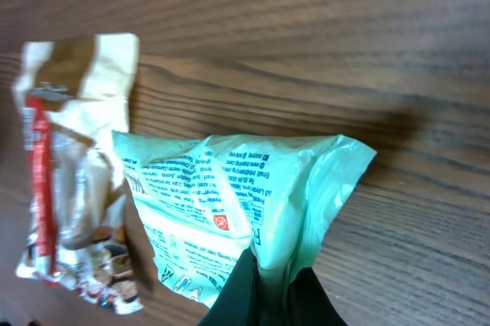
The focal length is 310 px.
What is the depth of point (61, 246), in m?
0.231
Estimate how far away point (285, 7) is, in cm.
14.5
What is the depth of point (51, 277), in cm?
24.6
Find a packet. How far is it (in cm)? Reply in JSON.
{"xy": [72, 85], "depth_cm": 22.6}
